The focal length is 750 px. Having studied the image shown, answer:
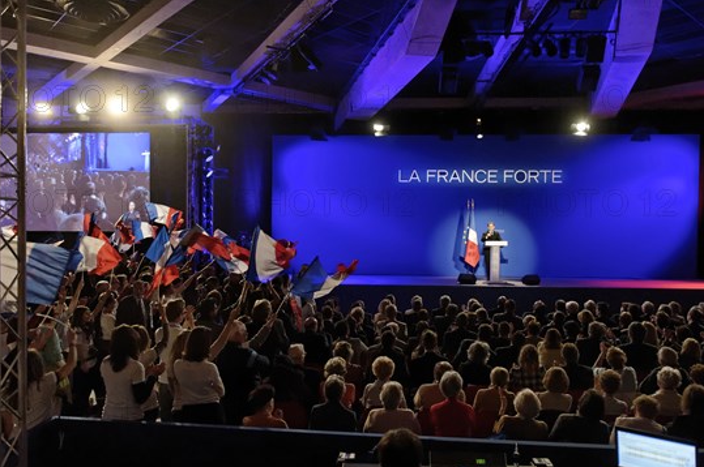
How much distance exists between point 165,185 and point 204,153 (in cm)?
129

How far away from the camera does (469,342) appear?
6980mm

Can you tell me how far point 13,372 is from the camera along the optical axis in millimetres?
4502

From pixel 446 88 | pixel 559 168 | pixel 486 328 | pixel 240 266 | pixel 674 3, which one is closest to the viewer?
pixel 486 328

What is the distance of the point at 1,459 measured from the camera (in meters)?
4.21

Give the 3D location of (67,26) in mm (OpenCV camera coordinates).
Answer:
(-4347, -3161, 11492)

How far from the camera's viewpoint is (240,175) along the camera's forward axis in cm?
1697

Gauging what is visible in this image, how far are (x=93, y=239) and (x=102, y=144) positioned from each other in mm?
9262

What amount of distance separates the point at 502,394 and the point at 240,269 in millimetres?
4562

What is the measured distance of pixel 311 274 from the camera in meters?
7.32

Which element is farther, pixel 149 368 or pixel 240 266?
pixel 240 266

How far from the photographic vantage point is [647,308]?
9.45 metres

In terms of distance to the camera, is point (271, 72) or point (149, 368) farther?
point (271, 72)

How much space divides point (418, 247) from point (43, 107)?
8.54m

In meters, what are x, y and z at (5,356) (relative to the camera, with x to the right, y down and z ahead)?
(-2.26, 0.81, 4.92)

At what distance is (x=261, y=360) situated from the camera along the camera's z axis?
5.43 metres

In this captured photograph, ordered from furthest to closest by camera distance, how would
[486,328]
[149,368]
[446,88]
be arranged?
[446,88] > [486,328] > [149,368]

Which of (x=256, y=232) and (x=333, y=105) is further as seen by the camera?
(x=333, y=105)

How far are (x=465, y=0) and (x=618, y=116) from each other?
6813 mm

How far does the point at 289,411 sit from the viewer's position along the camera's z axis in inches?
198

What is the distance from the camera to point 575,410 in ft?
19.5

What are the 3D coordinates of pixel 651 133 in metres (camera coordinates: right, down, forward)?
(6.64, -2.22, 16.47)

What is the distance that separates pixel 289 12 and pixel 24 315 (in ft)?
27.0
